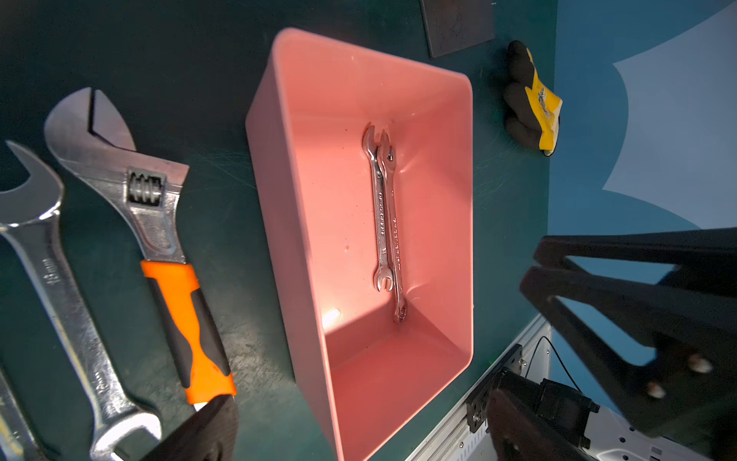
Question: Which is nearer to the camera, would you say: the surface at [430, 307] or the surface at [307, 149]? Tell me briefly.
Answer: The surface at [307, 149] is closer to the camera.

Question: How far into the scene is the surface at [289, 136], counting from the camera (cm)? Tell me briefly.
Answer: That's 11.5cm.

Question: Tell me how far into the scene the surface at [247, 376] sits, measured from the camera. Report lengths in cm. Tell me briefly.
Answer: It's roughly 20.0cm from the lens.

Question: Of the surface at [283, 376] and the surface at [243, 48], which sits deeper in the scene? Tell me briefly.
Answer: The surface at [283, 376] is the more distant one.

Question: Let me know the depth of the surface at [567, 147]. Report lengths in cm. Tell me briefly.
Answer: Roughly 52.7cm.

Question: I'm wondering how far the surface at [307, 149] is from the surface at [243, 48]. Report lengths in cm. Tell me briefly.
Answer: Straight line: 7.0cm.

Question: how far away is the surface at [283, 376] from the surface at [430, 307]
Report lengths in cm. Tell me briefly.
Answer: 15.5cm

